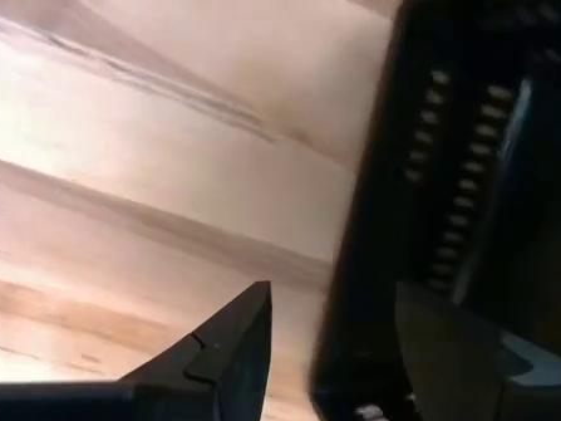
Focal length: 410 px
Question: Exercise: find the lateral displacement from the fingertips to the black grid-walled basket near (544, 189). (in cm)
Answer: 7.9 cm right

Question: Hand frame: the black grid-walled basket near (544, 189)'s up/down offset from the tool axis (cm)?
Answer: 1.7 cm up

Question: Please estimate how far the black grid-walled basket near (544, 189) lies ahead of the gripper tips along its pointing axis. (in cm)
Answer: About 5.1 cm

